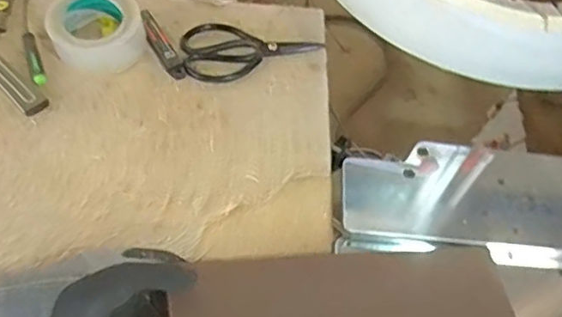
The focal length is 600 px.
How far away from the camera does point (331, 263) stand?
1.961 ft

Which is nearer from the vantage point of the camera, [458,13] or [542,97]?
[458,13]

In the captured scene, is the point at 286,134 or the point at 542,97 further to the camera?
the point at 542,97

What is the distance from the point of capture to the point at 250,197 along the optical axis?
70.1 centimetres

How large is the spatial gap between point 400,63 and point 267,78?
4.384 feet

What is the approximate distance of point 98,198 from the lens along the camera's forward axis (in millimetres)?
685

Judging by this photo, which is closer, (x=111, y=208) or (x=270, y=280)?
(x=270, y=280)

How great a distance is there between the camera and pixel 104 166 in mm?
708

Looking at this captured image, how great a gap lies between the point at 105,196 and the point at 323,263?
0.881 ft

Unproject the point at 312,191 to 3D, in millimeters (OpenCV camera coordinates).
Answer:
(38, 40, 705)

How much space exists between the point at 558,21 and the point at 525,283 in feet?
2.08

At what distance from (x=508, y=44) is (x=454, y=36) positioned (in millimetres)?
92

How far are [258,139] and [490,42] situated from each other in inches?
14.97

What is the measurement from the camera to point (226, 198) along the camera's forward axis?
2.283 ft

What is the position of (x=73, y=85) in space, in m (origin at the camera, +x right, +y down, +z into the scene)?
(-0.260, -0.089, 0.770)

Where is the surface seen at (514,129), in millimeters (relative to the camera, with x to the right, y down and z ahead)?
(516, -63, 1311)

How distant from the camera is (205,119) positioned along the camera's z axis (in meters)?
0.77

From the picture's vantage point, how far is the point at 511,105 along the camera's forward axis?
4.332 ft

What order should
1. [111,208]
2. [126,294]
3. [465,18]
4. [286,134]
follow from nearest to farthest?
[126,294] < [111,208] < [286,134] < [465,18]

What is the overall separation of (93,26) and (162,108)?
17.1 cm

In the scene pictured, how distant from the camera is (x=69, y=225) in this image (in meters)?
0.67

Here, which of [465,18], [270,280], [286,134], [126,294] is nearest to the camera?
[126,294]

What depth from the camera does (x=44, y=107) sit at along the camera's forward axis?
752 mm
